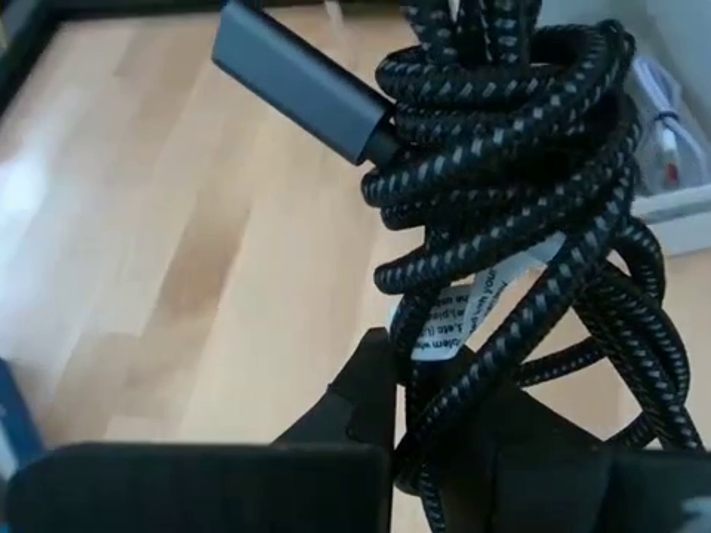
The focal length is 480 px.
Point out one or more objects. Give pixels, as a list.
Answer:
- coiled black braided cable (511, 193)

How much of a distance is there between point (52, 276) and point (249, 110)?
0.194m

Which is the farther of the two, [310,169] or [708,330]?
[310,169]

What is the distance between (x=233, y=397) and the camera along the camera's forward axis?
11.07 inches

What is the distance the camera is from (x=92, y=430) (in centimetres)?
29.3

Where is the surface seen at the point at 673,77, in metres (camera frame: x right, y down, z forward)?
(0.203, -0.120, 0.299)

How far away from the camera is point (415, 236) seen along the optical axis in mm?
300

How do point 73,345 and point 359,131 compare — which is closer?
point 359,131

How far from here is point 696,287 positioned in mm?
248

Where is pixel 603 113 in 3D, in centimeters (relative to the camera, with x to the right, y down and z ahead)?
(3.8, -2.3, 7.2)

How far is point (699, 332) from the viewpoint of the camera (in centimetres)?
23.8

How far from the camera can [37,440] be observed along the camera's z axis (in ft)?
0.961

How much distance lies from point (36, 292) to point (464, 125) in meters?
0.376

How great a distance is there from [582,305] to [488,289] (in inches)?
0.76

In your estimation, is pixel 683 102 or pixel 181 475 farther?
pixel 683 102

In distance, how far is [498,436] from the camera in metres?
0.061

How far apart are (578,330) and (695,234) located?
7.3cm

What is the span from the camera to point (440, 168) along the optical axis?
0.072m
